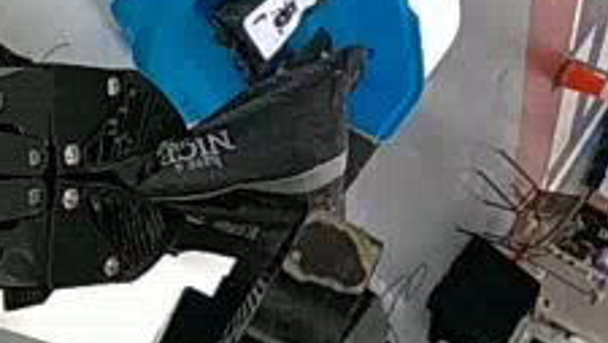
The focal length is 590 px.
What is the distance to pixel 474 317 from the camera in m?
4.497

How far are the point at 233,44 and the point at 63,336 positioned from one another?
0.270 meters

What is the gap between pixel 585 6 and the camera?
166.02 inches

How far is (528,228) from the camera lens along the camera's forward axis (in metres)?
4.963

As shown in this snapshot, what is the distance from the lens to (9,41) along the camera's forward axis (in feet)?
1.132

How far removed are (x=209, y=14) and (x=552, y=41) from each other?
13.424 ft

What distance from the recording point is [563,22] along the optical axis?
397.7 centimetres

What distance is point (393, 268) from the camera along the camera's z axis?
3.627 m

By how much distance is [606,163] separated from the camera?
7608 millimetres

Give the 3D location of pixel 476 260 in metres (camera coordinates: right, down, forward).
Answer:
(1.413, 0.727, 4.627)

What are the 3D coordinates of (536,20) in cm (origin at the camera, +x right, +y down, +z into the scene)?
(145.9, -95.0, 352.6)

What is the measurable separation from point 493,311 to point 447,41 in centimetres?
412.5

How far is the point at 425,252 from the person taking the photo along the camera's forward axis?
13.073 feet

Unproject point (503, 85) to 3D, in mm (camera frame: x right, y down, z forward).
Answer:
(1278, -551, 3610)

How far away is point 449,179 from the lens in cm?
366.8

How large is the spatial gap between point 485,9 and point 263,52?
2.665 m
